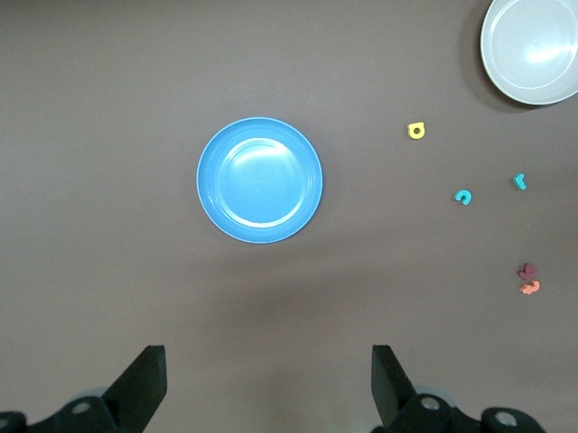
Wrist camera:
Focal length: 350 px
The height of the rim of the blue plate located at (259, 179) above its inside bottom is 0.6 inches.
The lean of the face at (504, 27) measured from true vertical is 88°.
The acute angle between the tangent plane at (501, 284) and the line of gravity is 90°.
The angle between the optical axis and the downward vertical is 8°.
